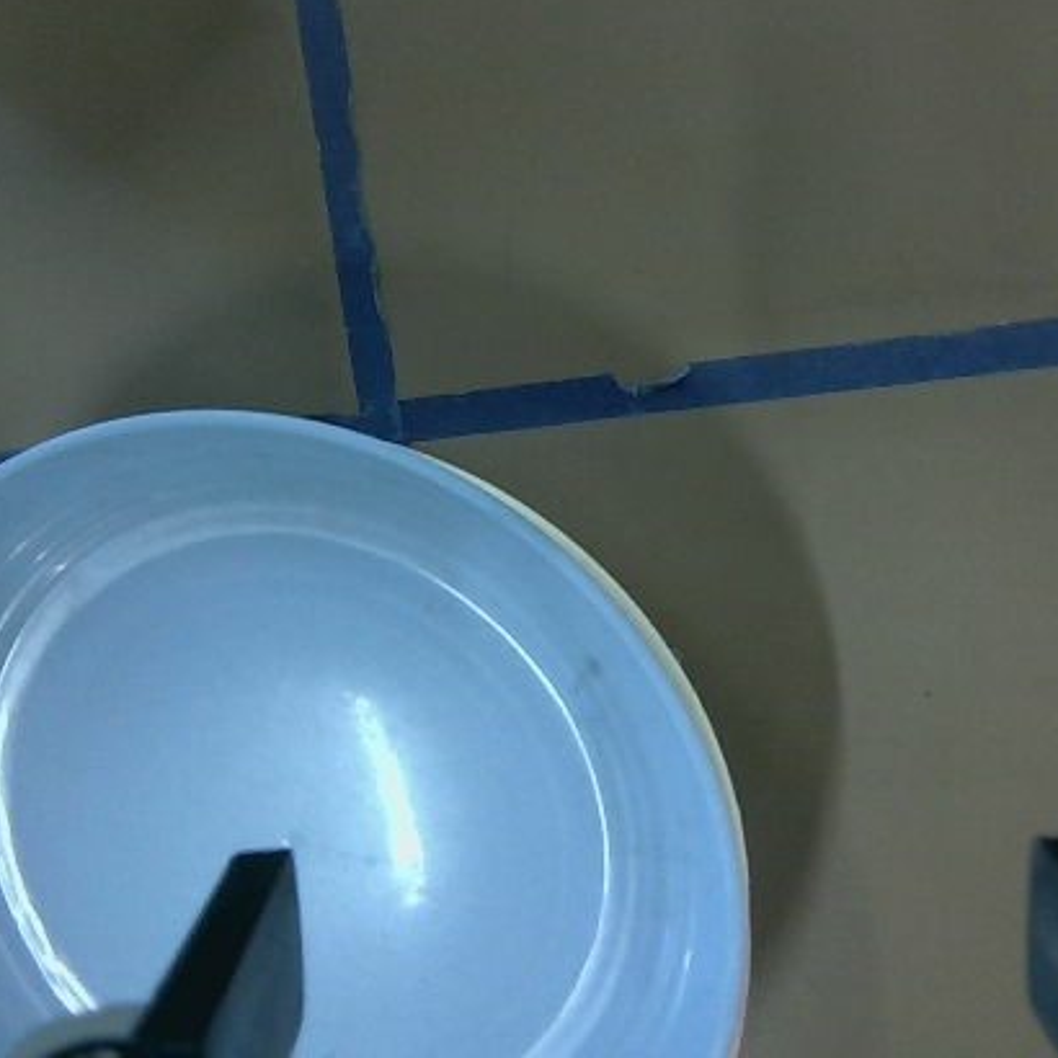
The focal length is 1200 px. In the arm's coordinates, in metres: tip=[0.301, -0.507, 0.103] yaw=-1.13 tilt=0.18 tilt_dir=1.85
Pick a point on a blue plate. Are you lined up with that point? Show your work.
Blue plate: at (187, 638)
Where the gripper would land: (700, 691)
Error right in the image ≈ -0.118 m
Error up in the image ≈ 0.005 m
Image right, in the arm's axes = (cos(yaw), sin(yaw)) = (cos(-1.13), sin(-1.13)) = (0.427, -0.904)
Image up, in the arm's axes = (-sin(yaw), cos(yaw)) = (0.904, 0.427)
Move = error right * image right + error up * image up = -0.118 * (0.427, -0.904) + 0.005 * (0.904, 0.427) = (-0.046, 0.109) m
Target = tip + move = (0.301, -0.507) + (-0.046, 0.109) = (0.255, -0.398) m
Distance to move = sqrt((-0.046)^2 + 0.109^2) = 0.118 m
Lined up (within 0.02 m)? 0.118 >= 0.02, so no
